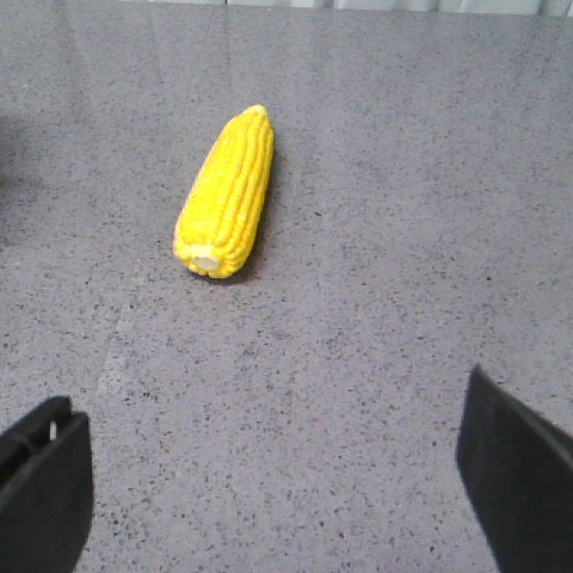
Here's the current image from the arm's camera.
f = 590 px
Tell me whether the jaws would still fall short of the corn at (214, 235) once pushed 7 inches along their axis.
Yes.

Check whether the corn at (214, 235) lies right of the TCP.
No.

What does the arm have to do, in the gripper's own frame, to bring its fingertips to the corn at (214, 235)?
1.3 inches left, then 1.4 inches down, then 9.7 inches forward.

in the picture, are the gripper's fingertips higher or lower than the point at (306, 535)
Higher.

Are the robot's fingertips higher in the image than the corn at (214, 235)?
No.

